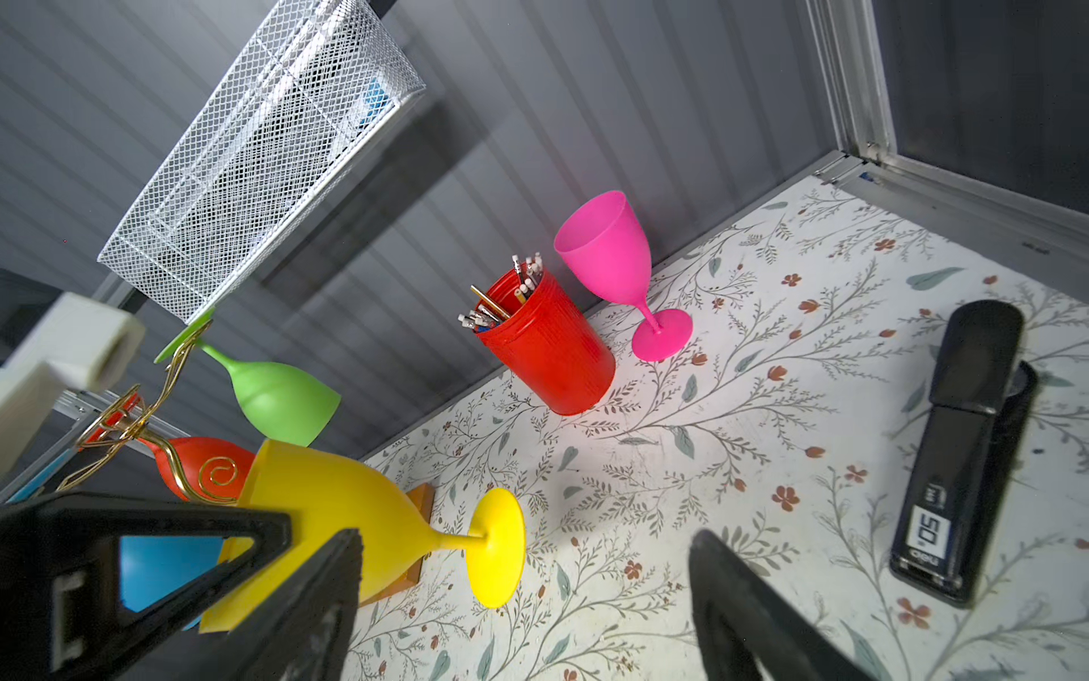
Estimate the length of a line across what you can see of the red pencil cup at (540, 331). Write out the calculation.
True size: about 18.2 cm
Edge pixels: (493, 286), (605, 393)
Apparent size = sqrt((605 - 493)^2 + (393 - 286)^2) = 155 px
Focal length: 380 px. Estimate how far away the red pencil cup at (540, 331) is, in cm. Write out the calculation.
Depth = focal length * true size / apparent size = 380 * 18.2 / 155 = 44.6 cm
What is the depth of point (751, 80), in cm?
45.0
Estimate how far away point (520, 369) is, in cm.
43.3
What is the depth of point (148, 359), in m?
0.67
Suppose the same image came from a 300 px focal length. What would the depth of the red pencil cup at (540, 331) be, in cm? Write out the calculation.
Depth = focal length * true size / apparent size = 300 * 18.2 / 155 = 35.2 cm
